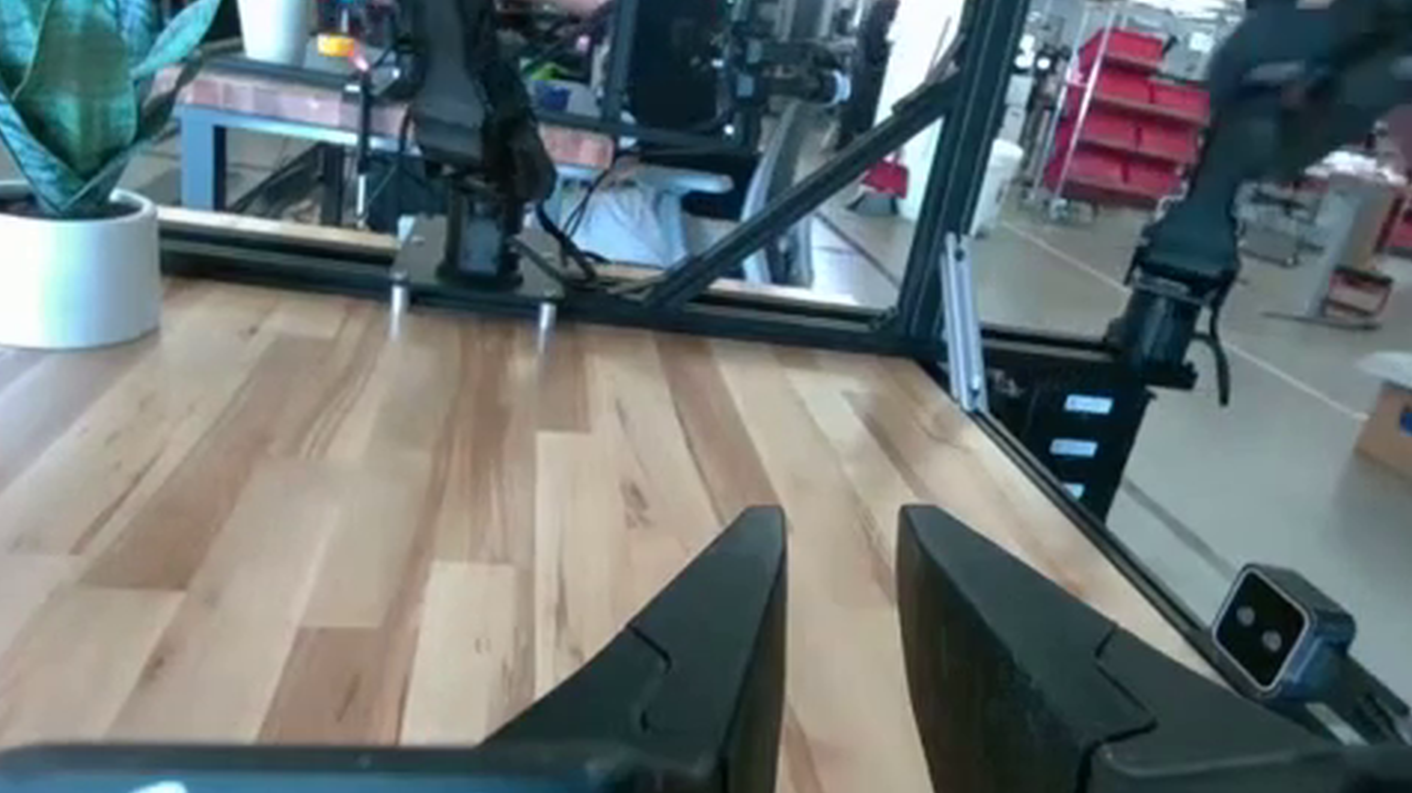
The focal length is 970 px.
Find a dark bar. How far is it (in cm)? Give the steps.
Pixel: (688, 277)
Endpoints: (651, 307), (958, 84)
Size in the image = sqrt((958 - 651)**2 + (307 - 84)**2) = 379 px
True size ~ 29.3 cm
Depth = focal length * true size / size in the image = 970 * 29.3 / 379 = 75.0 cm
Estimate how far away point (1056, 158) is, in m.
4.246
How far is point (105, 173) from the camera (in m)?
0.543
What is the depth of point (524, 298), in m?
0.726
